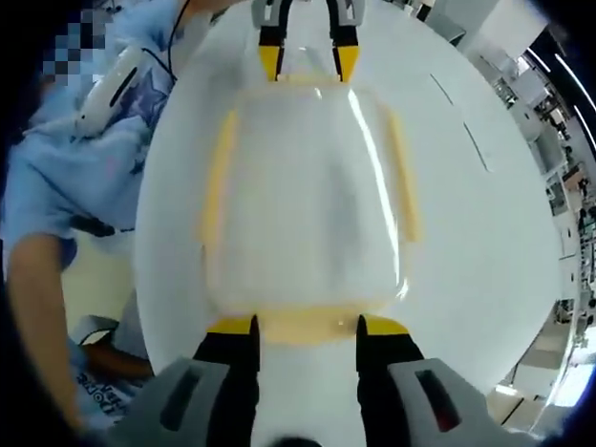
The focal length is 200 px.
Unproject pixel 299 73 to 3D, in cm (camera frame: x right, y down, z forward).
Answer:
(-0.1, -24.9, 26.5)

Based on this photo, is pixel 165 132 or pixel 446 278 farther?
pixel 165 132

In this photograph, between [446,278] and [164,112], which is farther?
[164,112]

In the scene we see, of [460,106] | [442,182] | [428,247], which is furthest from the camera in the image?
[460,106]

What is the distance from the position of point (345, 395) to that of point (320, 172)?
0.25 m

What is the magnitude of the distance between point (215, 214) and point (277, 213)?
0.06m

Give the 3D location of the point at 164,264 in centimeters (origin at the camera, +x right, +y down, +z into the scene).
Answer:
(-14.3, 4.2, 17.8)

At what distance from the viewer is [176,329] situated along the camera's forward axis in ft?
0.53

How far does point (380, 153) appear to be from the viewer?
23.0cm

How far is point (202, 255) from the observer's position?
18.4 cm

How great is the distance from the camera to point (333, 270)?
0.612 ft

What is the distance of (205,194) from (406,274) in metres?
0.23

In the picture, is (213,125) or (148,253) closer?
(148,253)

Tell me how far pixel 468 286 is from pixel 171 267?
0.37 m

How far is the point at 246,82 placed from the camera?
0.25m

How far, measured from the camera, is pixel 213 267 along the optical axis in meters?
0.18

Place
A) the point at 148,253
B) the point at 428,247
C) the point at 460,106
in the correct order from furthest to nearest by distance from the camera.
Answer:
the point at 460,106 > the point at 428,247 > the point at 148,253

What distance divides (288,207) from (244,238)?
0.05 meters

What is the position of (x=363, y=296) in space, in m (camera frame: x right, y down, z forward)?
(0.064, 0.072, 0.183)

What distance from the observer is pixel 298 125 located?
0.23 metres

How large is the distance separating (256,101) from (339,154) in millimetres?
141

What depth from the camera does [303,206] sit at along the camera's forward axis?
0.656 feet

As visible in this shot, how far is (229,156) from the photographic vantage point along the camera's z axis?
0.21m
